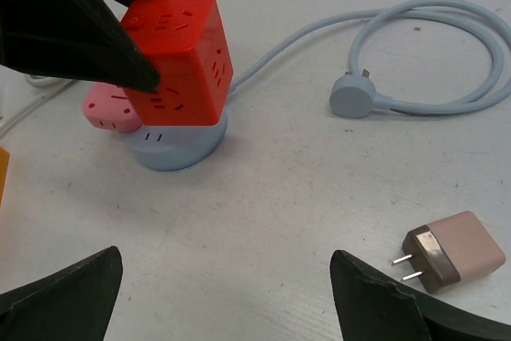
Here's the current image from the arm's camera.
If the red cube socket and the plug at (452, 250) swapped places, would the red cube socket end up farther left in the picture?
No
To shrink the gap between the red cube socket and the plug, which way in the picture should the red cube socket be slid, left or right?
Right
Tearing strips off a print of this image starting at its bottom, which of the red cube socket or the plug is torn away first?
The plug
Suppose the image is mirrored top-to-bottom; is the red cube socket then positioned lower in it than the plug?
Yes
